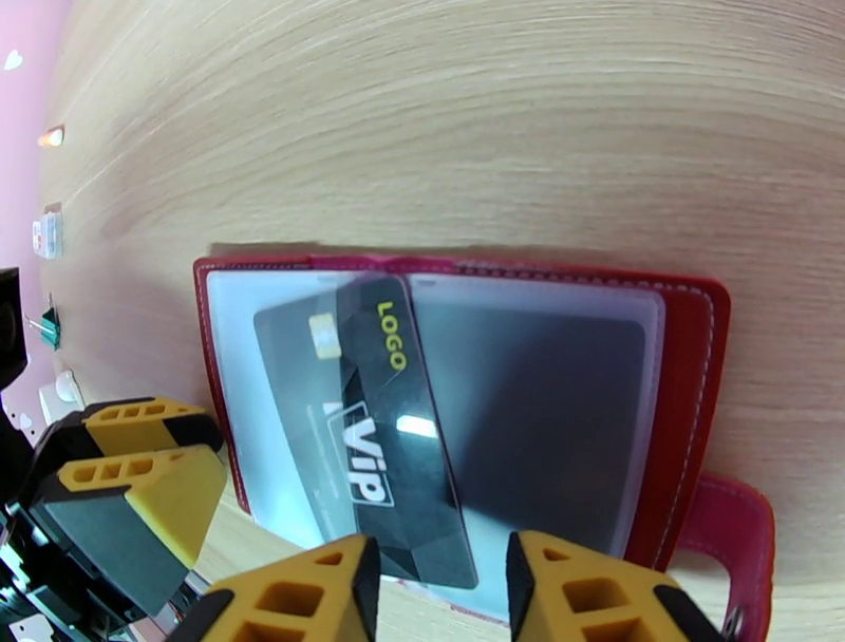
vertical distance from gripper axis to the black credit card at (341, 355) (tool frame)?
A correction of 3.0 cm up.
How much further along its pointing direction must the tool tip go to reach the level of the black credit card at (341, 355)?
3.6 cm more.
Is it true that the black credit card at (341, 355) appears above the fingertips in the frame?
Yes.
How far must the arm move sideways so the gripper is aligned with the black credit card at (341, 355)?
Close to 2.6 cm to the left.
